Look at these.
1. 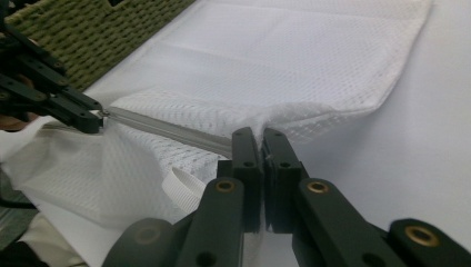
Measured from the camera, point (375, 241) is 2.0 inches away.
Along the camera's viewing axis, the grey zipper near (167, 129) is 6.8 inches out.
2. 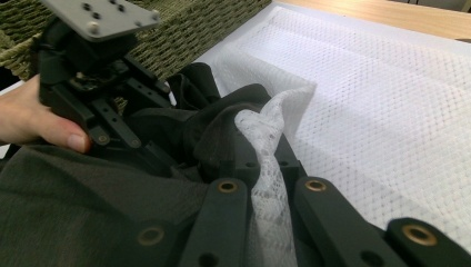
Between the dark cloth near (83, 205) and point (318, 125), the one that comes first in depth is the dark cloth near (83, 205).
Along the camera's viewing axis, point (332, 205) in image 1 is 2.5 inches out.
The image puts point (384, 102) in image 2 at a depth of 9.6 inches.
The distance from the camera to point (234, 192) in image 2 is 2.7 inches.
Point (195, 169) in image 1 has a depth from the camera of 5.8 inches.
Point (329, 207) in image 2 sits 2.4 inches from the camera.
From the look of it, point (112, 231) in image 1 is 8.5 inches from the camera.
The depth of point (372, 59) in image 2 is 11.1 inches.
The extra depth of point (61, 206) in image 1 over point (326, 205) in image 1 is 7.2 inches.
